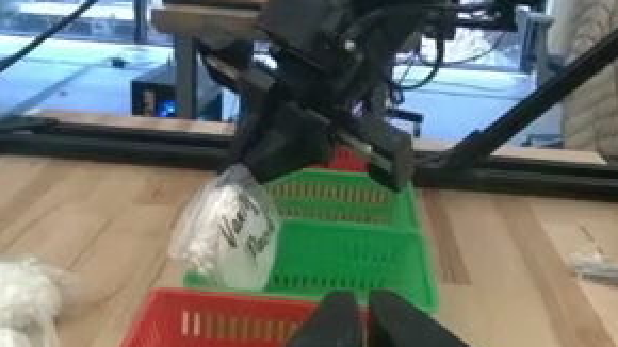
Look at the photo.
<question>How far into the scene is the spot at pixel 145,50, counting from the camera, in metres? No need to be exact.</question>
<answer>4.3 m</answer>
<question>How far into the scene is the spot at pixel 71,47, counting from the camera, in metres? No need to be exact.</question>
<answer>4.4 m</answer>
<question>How far into the scene is the spot at pixel 465,220, counting from the camera, in metres? No need to be exact.</question>
<answer>0.7 m</answer>
<question>How far into the scene is the spot at pixel 99,86, counting from the camera, in metres? No need to be exact.</question>
<answer>3.9 m</answer>
<question>How far into the scene is the spot at pixel 122,39, counting from the camera, in metres? No need to be exact.</question>
<answer>4.3 m</answer>
<question>How far into the scene is the spot at pixel 348,241, counting from the camera, in metres? No need to be exact.</question>
<answer>0.5 m</answer>
<question>Less than 0.3 m between the lens and the spot at pixel 88,243?</question>
<answer>nope</answer>
